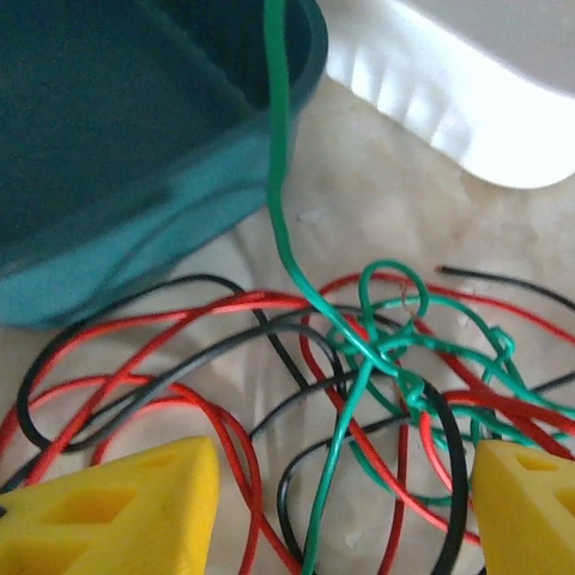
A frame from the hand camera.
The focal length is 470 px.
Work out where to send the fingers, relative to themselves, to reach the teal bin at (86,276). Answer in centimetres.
Left 7.7 cm, up 1.5 cm, forward 5.7 cm.
